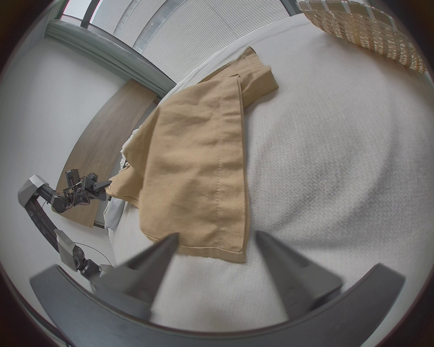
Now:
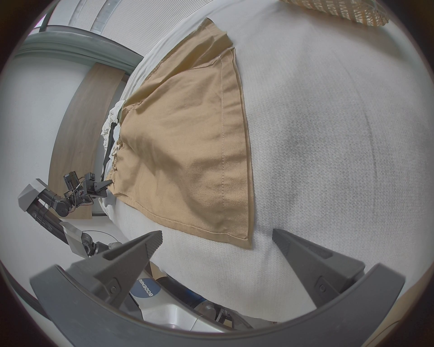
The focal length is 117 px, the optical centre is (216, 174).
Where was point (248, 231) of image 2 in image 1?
moved
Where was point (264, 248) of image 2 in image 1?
moved
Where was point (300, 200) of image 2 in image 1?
moved
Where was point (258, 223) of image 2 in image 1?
moved
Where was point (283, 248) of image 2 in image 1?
on the gripper
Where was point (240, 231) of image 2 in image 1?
moved
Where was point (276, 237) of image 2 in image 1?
on the gripper
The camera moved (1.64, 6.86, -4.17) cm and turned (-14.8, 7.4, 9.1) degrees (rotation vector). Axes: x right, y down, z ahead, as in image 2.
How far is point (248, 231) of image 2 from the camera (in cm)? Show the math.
Same point in image 1: it moved, so can't triangulate
Depth by eye ≈ 8.5 cm
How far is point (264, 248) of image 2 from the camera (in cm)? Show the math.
Same point in image 1: it moved, so can't triangulate
Depth by eye ≈ 7.8 cm
